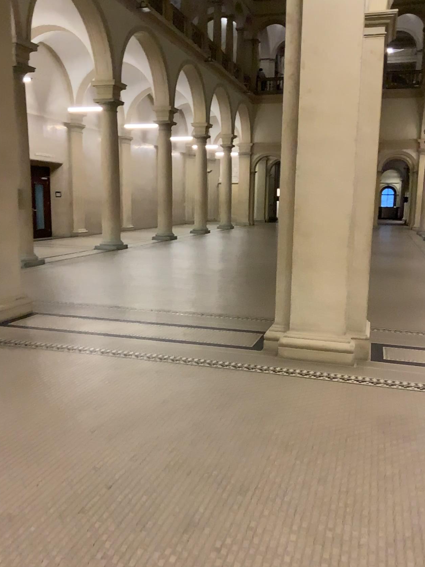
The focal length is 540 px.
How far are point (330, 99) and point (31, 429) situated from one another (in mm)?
3695

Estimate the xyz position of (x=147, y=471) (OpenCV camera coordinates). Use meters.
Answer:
(-0.36, 1.06, 3.05)

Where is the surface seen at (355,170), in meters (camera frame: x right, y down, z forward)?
(1.32, -1.04, 4.95)

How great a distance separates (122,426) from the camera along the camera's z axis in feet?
11.9

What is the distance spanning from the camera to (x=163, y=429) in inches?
142

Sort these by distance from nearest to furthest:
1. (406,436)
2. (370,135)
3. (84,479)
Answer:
(84,479)
(406,436)
(370,135)

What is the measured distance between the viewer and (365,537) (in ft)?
8.20

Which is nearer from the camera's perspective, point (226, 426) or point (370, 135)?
point (226, 426)

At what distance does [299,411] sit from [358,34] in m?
3.26

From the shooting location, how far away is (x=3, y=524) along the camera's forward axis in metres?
2.55

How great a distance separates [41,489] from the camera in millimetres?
2849

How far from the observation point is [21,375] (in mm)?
4600

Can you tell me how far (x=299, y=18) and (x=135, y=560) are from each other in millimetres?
4471

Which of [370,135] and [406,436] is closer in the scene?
[406,436]

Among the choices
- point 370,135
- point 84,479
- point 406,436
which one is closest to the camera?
point 84,479

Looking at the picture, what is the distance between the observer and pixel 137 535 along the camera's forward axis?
248 cm

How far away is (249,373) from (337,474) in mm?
1816

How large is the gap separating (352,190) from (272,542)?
11.1ft

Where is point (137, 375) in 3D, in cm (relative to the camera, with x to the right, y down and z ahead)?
(-65, 80, 469)

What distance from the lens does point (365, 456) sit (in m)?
3.27

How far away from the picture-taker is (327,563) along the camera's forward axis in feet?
7.62

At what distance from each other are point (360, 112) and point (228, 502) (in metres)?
3.63

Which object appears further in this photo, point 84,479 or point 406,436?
point 406,436
